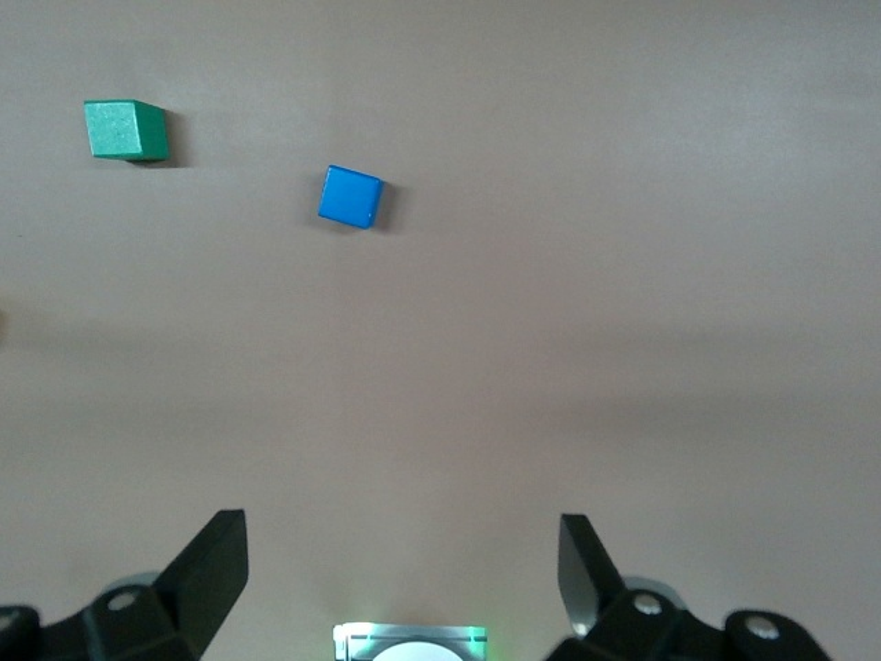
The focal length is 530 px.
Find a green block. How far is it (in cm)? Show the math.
Position in the image: (127, 127)
Endpoints: (126, 99), (126, 159)
Size in pixels = 159 − 99 = 60 px
Real size ≈ 5.3 cm
Depth = focal length × real size ÷ size in pixels = 530 × 5.3 ÷ 60 = 46.8 cm
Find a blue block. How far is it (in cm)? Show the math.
Position in the image: (350, 198)
Endpoints: (324, 190), (377, 204)
Size in pixels = √((377 − 324)² + (204 − 190)²) = 55 px
Real size ≈ 5.2 cm
Depth = focal length × real size ÷ size in pixels = 530 × 5.2 ÷ 55 = 50.1 cm
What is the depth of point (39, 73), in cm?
52.8
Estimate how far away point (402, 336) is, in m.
0.589
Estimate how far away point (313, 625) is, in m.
0.677
